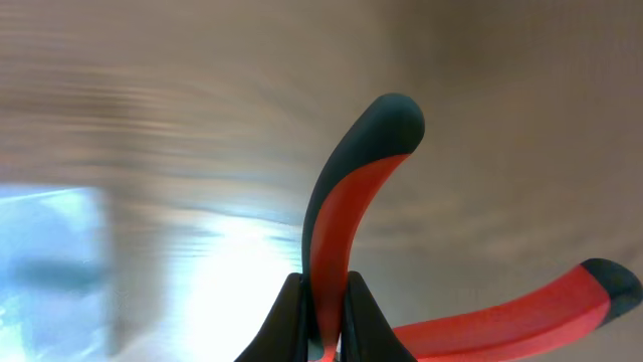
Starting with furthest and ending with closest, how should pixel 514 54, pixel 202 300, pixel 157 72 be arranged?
pixel 202 300, pixel 157 72, pixel 514 54

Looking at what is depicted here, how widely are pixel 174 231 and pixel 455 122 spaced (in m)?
0.24

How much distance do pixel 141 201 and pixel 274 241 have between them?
11.6 centimetres

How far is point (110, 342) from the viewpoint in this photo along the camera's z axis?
293 millimetres

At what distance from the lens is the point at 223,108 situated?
0.823ft

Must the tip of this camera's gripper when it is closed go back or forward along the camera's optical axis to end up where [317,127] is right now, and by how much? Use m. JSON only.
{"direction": "forward", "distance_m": 0.153}

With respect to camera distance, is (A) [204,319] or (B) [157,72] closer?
(B) [157,72]

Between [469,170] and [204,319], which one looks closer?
[469,170]

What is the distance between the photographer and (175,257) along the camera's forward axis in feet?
0.90

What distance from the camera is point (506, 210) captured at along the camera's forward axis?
0.24m

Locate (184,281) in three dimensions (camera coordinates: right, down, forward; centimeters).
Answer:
(-11.5, 8.7, 27.7)

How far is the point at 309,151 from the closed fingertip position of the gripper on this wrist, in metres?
0.17

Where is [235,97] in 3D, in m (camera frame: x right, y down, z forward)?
(-0.063, -0.063, 0.249)

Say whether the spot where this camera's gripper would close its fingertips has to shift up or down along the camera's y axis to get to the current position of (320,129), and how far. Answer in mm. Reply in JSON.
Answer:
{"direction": "up", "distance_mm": 73}

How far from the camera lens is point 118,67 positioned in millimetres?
253

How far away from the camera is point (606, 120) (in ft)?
0.75

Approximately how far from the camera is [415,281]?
10.24 inches

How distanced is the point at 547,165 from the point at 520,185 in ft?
0.07

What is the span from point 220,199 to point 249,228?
0.03 m

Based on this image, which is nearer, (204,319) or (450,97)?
(450,97)

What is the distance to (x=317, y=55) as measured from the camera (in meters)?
0.24

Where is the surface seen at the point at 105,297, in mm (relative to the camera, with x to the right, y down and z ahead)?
(-188, 104, 286)

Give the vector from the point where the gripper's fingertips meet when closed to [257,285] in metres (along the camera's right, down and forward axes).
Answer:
(-0.051, 0.053, 0.177)

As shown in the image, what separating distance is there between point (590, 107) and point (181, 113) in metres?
0.30

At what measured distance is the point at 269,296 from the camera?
273 millimetres

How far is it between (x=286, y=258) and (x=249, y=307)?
56 millimetres

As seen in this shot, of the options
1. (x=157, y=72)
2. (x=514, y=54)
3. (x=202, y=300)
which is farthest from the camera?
(x=202, y=300)
